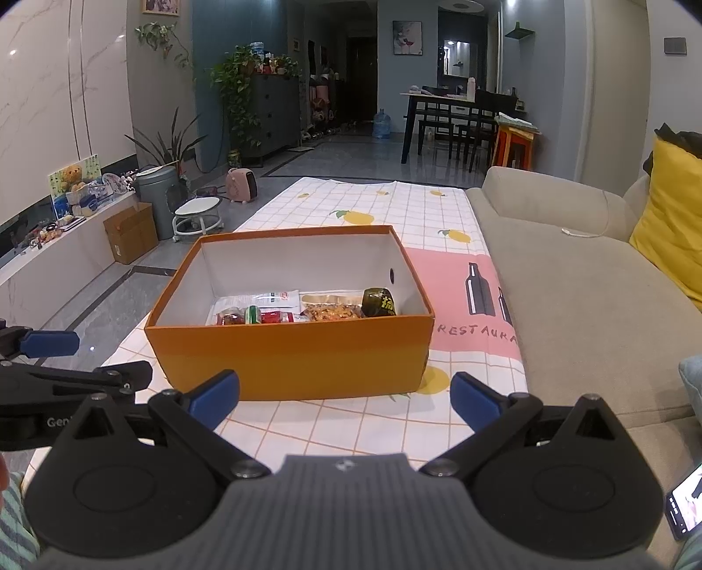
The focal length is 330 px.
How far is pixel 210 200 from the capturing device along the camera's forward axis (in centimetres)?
162.5

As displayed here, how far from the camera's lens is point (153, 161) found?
1.831 meters

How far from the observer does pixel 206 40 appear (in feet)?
6.404

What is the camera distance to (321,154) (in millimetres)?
3398

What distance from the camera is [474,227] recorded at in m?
0.748

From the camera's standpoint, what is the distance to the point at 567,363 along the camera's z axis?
39.3 cm

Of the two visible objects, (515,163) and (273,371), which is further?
(515,163)

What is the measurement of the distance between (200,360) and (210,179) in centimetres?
269.9

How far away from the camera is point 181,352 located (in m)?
0.300

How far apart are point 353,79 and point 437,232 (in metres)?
5.440

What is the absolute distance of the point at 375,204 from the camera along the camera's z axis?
863 mm

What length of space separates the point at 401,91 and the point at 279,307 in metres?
4.773

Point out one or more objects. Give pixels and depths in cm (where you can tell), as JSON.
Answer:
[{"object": "beige sofa", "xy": [592, 285], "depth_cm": 54.1}, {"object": "yellow cushion", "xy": [671, 228]}, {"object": "phone", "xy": [685, 504]}]

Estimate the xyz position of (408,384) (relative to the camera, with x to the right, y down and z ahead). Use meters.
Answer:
(0.069, 0.098, 0.353)

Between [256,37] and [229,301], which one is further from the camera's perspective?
[256,37]

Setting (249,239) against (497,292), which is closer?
(249,239)

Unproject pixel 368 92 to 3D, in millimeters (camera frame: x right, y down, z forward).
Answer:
(368, -3431, 4787)

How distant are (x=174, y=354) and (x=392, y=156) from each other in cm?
349.7
